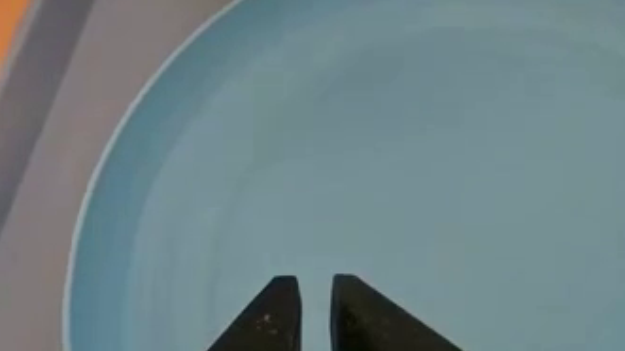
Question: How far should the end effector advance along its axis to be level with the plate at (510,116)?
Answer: 117 mm

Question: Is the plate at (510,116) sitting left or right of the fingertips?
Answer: right

